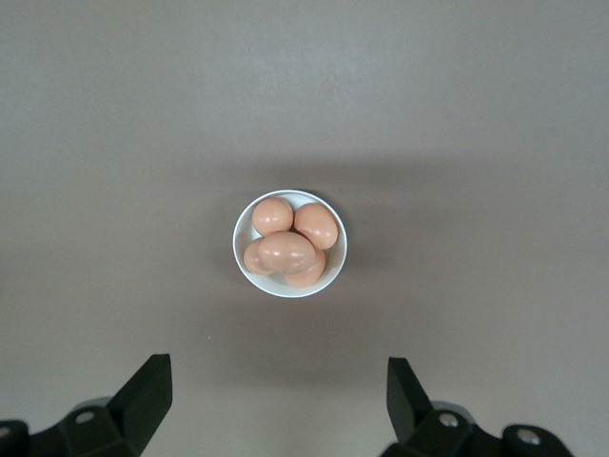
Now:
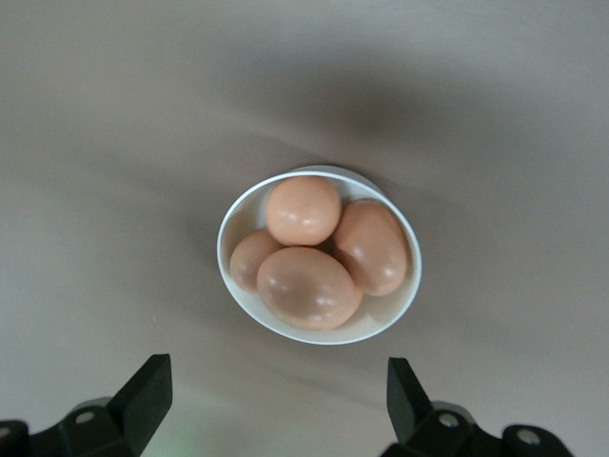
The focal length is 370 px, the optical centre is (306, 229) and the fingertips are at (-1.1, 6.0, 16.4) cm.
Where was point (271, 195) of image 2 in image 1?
[253, 213]
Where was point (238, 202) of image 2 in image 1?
[238, 223]
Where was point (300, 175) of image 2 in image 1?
[264, 198]
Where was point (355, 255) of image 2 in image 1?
[306, 230]
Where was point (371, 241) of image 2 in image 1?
[313, 221]
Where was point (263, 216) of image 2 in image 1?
[254, 231]
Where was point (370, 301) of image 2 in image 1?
[330, 259]
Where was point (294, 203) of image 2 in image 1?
[265, 211]
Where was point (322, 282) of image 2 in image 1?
[293, 245]
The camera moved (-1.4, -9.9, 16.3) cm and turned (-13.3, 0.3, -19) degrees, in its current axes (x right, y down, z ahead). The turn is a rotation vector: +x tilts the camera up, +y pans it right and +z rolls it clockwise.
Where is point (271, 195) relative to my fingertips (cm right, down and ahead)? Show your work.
Same point in image 1: (253, 213)
Lens distortion: small
Corrected for the turn = (253, 213) rotated by (13.3, -0.3, 19) degrees = (272, 108)
Shift in y = 108 - 195 = -87 px
Pixels from centre = 108 - 229 = -121 px
Depth = (focal length * move down - pixels from centre * move ahead) / shift = (370 * (-9.9) - (-121) * 16.3) / (-87) = (-3663 - (-1972.3)) / (-87) = -1690.7 / (-87) = 19.4 cm
Right of the camera = (x - centre x) * depth / focal length = (271 - 306) * 19.4 / 370 = -1.8 cm
Down from the camera = (y - centre y) * depth / focal length = (195 - 229) * 19.4 / 370 = -1.8 cm
Offset = (right, down, depth) - fingertips = (-1.8, -1.8, 19.4) - (-1.1, 6.0, 16.4) = (-0.7, -7.8, 3.0) cm
Would the fingertips close on that exact spot? no
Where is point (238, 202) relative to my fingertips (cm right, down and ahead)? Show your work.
Same point in image 1: (238, 223)
Lens distortion: small
Corrected for the turn = (238, 223) rotated by (13.3, -0.3, 19) degrees = (254, 113)
Shift in y = 113 - 202 = -89 px
Pixels from centre = 113 - 229 = -116 px
Depth = (focal length * move down - pixels from centre * move ahead) / shift = (370 * (-9.9) - (-116) * 16.3) / (-89) = (-3663 - (-1890.8)) / (-89) = -1772.2 / (-89) = 19.9 cm
Right of the camera = (x - centre x) * depth / focal length = (238 - 306) * 19.9 / 370 = -3.7 cm
Down from the camera = (y - centre y) * depth / focal length = (202 - 229) * 19.9 / 370 = -1.5 cm
Offset = (right, down, depth) - fingertips = (-3.7, -1.5, 19.9) - (-1.1, 6.0, 16.4) = (-2.6, -7.5, 3.5) cm
Would the fingertips close on that exact spot? no
